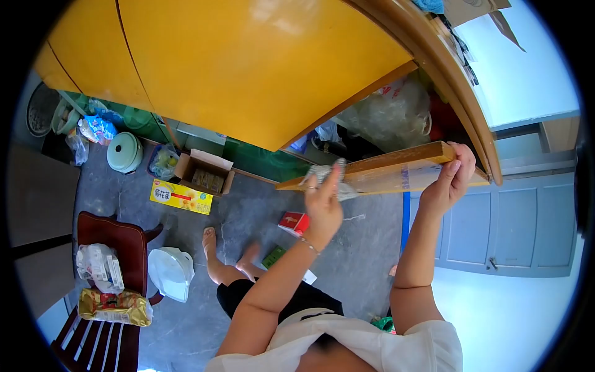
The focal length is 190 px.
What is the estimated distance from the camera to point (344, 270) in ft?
4.827

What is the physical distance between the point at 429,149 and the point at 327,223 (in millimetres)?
192

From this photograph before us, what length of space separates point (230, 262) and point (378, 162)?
1.125 meters

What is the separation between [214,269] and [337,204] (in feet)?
2.358

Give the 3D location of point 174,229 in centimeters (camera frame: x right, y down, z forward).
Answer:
(-77.0, 24.4, 98.6)

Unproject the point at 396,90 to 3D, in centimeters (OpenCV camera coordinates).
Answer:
(19.5, -19.8, 30.8)

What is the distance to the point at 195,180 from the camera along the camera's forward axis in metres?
1.006

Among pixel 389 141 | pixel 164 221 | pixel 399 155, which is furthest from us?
pixel 164 221

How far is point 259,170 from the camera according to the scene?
122.5 centimetres

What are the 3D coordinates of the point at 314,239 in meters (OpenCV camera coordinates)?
(0.026, 0.083, 0.313)

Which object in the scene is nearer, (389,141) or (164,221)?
(389,141)

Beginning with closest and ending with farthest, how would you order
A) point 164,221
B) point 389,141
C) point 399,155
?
point 399,155, point 389,141, point 164,221

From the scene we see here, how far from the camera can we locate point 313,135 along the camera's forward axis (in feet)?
2.058

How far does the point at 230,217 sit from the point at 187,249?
364 mm

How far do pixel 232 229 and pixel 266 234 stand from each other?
8.86 inches

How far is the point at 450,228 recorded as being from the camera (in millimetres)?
1306

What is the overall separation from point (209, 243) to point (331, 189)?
94.2 centimetres

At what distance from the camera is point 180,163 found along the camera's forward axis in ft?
2.313

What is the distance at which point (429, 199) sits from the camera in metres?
0.208

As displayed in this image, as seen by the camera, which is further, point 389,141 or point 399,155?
point 389,141

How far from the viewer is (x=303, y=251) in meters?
0.318

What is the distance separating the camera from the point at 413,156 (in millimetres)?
185
